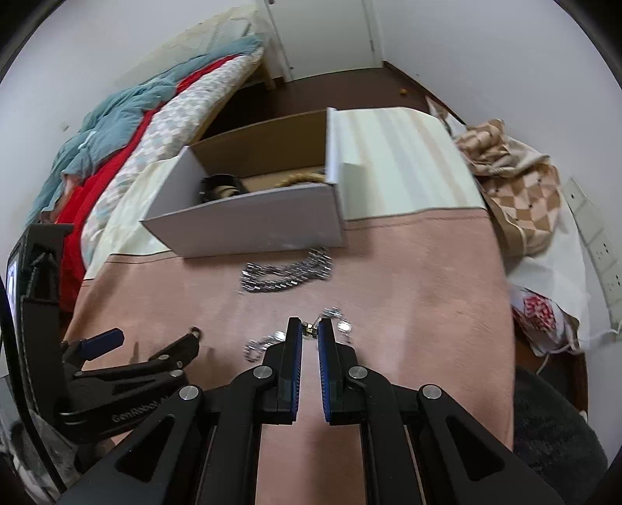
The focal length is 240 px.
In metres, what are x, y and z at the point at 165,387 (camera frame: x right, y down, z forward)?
(-0.077, 0.066, 0.099)

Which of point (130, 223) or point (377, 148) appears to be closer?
point (377, 148)

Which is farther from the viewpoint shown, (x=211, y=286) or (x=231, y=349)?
(x=211, y=286)

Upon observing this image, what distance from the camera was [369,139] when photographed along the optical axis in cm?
26.6

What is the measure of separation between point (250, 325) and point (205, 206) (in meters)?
0.098

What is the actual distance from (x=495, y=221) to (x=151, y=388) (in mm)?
661

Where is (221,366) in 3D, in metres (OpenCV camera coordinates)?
(-0.070, 0.081, 0.169)

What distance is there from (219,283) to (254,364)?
84 millimetres

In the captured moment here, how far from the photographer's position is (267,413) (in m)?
0.061

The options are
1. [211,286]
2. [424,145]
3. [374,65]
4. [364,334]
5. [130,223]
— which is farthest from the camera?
[374,65]

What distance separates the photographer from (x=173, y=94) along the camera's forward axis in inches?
27.34

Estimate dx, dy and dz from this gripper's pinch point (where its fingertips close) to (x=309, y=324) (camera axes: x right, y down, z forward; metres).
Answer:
(-0.001, 0.008, 0.042)

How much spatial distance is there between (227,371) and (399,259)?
0.530ft

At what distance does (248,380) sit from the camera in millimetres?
70

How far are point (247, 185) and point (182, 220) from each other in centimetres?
11.5

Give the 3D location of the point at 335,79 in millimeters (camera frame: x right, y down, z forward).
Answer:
(216, -1544, 1561)

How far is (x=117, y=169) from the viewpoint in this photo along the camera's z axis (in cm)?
41.5

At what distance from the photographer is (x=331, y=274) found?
0.189 m

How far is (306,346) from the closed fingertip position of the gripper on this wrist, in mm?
43

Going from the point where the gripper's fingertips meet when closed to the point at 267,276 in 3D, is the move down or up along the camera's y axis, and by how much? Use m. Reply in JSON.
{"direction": "up", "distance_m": 0.026}

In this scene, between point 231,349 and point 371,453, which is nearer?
point 371,453

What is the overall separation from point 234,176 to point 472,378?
297mm

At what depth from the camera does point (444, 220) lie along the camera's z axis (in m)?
0.189

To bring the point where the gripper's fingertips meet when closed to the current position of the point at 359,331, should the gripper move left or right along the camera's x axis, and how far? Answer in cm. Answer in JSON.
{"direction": "right", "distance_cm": 3.4}

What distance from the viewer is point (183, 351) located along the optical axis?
14.2cm

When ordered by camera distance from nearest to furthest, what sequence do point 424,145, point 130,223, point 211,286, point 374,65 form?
point 211,286 < point 424,145 < point 130,223 < point 374,65

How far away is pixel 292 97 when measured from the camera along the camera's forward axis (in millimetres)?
1483
